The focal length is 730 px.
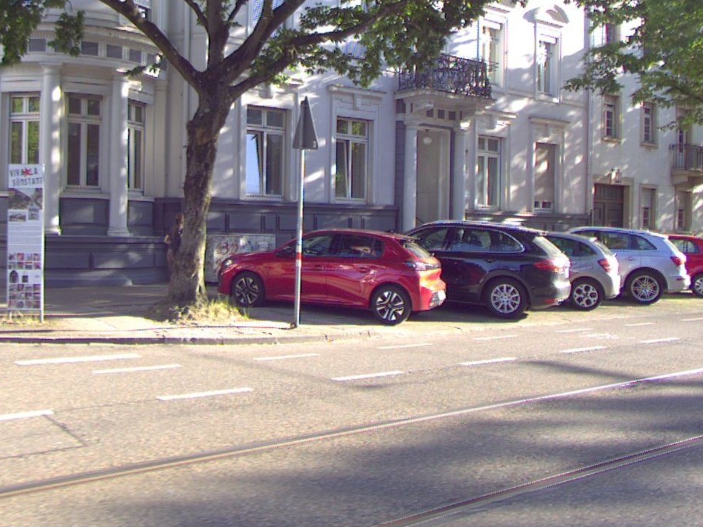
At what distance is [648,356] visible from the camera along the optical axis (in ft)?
30.6

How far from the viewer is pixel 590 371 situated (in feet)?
26.5

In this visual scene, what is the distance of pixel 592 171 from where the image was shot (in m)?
27.3

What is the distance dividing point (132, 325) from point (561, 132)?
65.3 ft

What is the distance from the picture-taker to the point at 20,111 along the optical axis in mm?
14790

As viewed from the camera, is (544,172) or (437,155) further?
(544,172)

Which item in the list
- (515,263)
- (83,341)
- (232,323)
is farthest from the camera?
(515,263)

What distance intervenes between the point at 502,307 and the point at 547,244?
135 centimetres

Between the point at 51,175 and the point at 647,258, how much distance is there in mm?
13448

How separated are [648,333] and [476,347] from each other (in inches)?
134

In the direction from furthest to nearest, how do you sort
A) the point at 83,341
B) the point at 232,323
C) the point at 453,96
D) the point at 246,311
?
the point at 453,96 → the point at 246,311 → the point at 232,323 → the point at 83,341

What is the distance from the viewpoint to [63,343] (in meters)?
8.17

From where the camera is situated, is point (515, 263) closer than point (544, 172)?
Yes

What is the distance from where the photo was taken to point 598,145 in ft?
90.3

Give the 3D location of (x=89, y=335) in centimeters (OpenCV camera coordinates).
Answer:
(-328, 88, 882)

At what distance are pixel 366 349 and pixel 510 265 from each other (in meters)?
5.46

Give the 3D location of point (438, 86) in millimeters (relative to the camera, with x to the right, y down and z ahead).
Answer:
(2314, -4621, 20170)

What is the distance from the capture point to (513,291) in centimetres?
1384

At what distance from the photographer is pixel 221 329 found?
9.69m

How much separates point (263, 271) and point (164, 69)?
6.58 metres

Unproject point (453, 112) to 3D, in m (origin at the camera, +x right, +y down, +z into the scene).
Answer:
(2.91, -4.27, 21.79)

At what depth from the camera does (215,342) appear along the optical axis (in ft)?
29.6
